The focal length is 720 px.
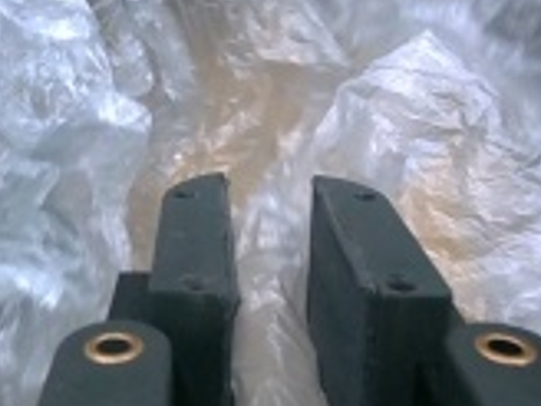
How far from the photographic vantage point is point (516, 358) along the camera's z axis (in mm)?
74

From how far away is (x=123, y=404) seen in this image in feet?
0.210

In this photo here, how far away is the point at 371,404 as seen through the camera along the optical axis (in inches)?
3.18

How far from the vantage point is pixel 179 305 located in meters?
0.077

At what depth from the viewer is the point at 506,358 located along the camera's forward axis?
2.92 inches

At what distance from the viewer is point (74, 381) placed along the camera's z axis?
0.067m

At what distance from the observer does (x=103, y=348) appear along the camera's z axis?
7.3cm

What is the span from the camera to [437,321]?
0.080m

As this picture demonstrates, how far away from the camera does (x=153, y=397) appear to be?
65 millimetres
